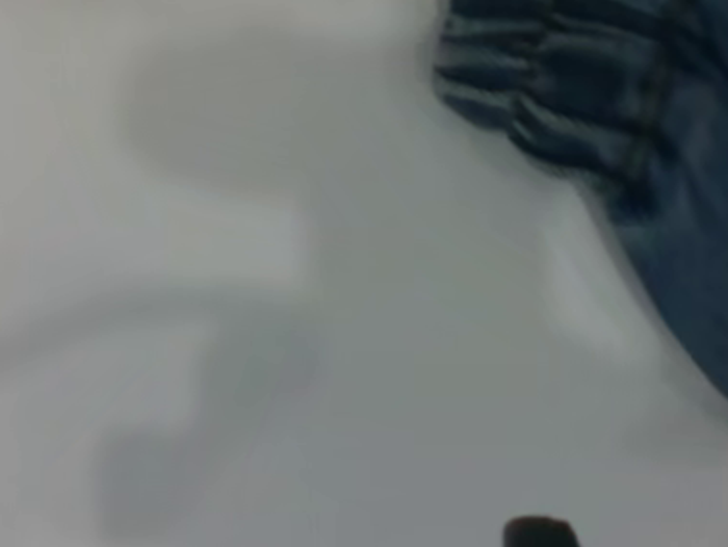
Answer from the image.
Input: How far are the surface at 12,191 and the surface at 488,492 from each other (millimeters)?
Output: About 106 millimeters.
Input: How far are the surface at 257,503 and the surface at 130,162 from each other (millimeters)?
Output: About 69 millimeters.
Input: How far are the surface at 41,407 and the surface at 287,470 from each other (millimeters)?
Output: About 48 millimeters.
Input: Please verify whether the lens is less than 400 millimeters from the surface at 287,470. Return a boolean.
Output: True
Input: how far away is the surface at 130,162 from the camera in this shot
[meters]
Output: About 0.227 meters.
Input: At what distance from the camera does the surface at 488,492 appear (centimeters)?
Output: About 22.7 centimeters.
